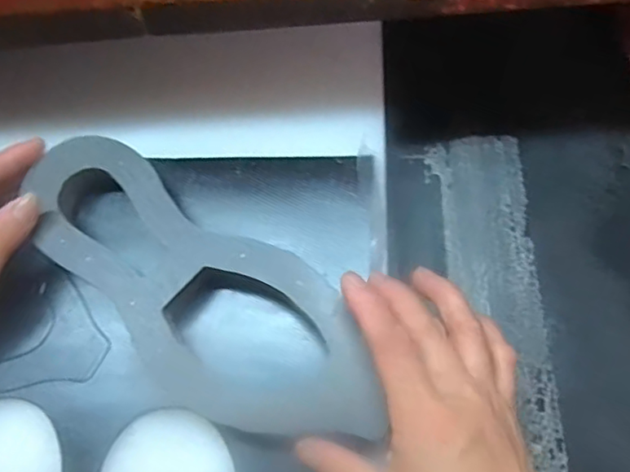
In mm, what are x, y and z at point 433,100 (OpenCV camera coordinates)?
(85, -97, 399)

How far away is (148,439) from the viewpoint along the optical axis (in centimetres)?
29.3

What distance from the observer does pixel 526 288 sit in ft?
1.13

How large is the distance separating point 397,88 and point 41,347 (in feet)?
0.93

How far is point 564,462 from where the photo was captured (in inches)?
12.02

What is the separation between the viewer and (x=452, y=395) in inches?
9.28

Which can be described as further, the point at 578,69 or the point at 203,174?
the point at 578,69

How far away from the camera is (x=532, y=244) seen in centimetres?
35.6

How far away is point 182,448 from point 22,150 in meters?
0.20

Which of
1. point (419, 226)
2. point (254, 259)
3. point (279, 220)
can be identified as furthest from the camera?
point (419, 226)

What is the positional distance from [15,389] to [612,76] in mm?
443

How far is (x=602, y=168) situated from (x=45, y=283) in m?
0.36

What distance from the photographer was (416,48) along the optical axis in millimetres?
397

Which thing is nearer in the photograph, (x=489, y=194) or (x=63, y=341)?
(x=63, y=341)

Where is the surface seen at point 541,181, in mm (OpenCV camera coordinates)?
(152, -36, 373)

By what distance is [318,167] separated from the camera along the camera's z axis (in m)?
0.35

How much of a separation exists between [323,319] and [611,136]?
0.25 metres

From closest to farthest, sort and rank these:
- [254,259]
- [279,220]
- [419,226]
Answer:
[254,259], [279,220], [419,226]

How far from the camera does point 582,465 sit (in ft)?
1.00

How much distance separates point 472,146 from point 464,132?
1.3 centimetres

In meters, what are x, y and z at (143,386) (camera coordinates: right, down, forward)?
(-0.093, 0.081, 0.301)

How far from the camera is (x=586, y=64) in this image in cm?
40.4

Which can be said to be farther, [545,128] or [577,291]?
[545,128]
